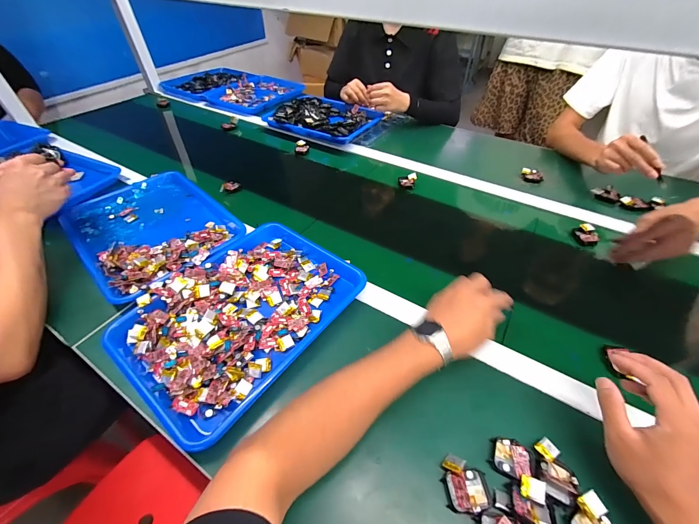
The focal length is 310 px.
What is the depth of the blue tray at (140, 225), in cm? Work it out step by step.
Endpoints: (89, 274), (221, 204)
Physical span: about 30.3 cm
Apparent span = sqrt((221 - 89)^2 + (274 - 204)^2) = 149 px
Depth = focal length * physical span / apparent span = 310 * 30.3 / 149 = 63.0 cm
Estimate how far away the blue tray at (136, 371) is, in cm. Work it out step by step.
Endpoints: (175, 443), (352, 265)
Physical span: about 39.6 cm
Apparent span = sqrt((352 - 175)^2 + (443 - 265)^2) = 251 px
Depth = focal length * physical span / apparent span = 310 * 39.6 / 251 = 48.9 cm
